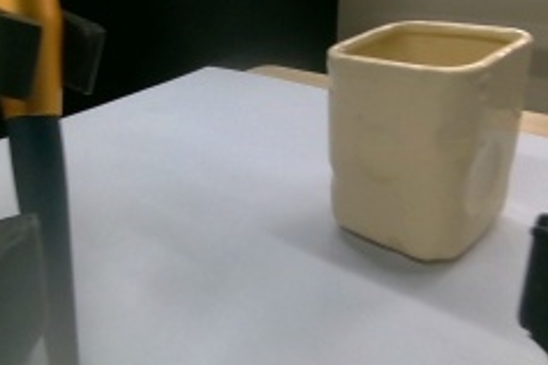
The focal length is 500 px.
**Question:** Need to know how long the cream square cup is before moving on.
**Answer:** 13.6 centimeters.

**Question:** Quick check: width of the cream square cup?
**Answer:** 9.6 centimeters.

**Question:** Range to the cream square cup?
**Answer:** 21.9 centimeters.

